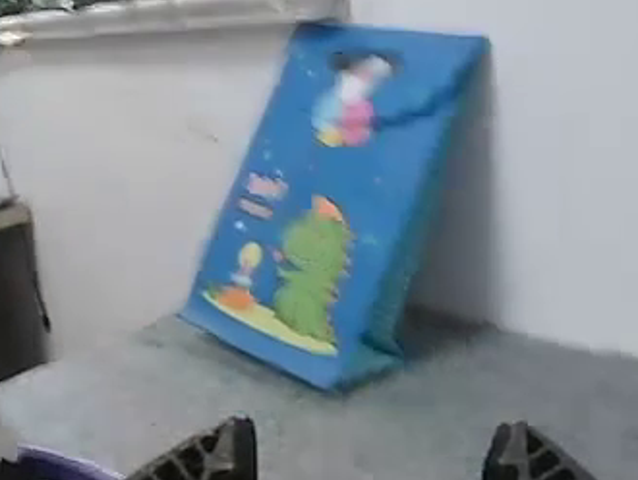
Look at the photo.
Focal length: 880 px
<question>Determine whether pixel (101, 302) is positioned farther from the camera than pixel (105, 450).</question>
<answer>yes</answer>
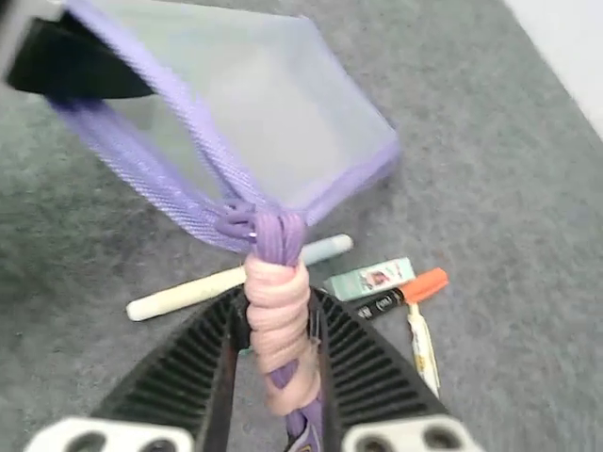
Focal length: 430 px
<question>Determine whether pixel (449, 332) is positioned farther from the camera than pixel (560, 225).</question>
<answer>no</answer>
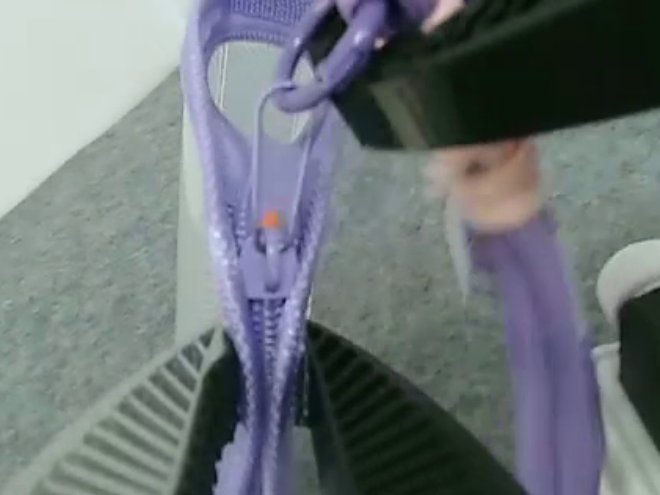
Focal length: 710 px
<question>Determine whether pixel (11, 60) is positioned farther from the camera than pixel (146, 486).</question>
<answer>yes</answer>
